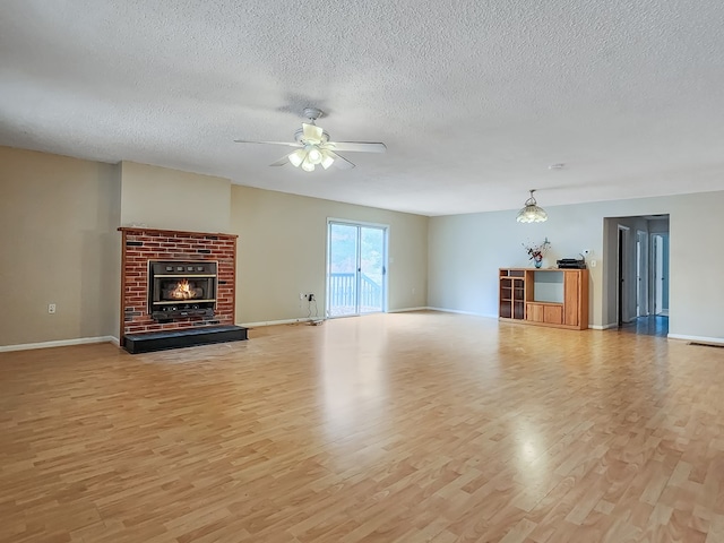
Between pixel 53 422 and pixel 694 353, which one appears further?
pixel 694 353

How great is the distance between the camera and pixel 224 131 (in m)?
4.10

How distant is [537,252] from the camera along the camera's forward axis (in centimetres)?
845

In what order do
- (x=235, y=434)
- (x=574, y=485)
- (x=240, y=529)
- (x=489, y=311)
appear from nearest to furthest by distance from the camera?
1. (x=240, y=529)
2. (x=574, y=485)
3. (x=235, y=434)
4. (x=489, y=311)

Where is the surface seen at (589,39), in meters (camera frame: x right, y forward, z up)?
(1.30, 2.34, 1.32)

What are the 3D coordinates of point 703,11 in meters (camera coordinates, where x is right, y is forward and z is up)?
(1.70, 2.04, 1.29)

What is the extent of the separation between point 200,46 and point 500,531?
9.98 ft

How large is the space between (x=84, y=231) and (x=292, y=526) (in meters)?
5.32

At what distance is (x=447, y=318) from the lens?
888 centimetres

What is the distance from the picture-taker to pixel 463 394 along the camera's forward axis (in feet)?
11.8

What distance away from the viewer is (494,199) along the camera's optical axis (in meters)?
7.74

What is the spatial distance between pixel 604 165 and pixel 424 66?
351 cm

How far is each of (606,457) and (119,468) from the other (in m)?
2.79

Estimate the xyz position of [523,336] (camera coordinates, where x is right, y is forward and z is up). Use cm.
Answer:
(265, 677, -107)

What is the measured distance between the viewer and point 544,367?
464cm

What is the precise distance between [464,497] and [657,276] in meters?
10.6

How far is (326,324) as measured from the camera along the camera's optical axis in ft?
25.3

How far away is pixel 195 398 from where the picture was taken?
3.41m

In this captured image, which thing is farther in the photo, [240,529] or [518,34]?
[518,34]

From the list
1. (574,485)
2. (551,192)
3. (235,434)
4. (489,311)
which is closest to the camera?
(574,485)

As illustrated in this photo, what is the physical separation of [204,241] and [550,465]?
5.27 meters

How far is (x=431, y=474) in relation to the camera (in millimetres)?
2234

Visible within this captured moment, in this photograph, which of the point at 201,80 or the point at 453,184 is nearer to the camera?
the point at 201,80
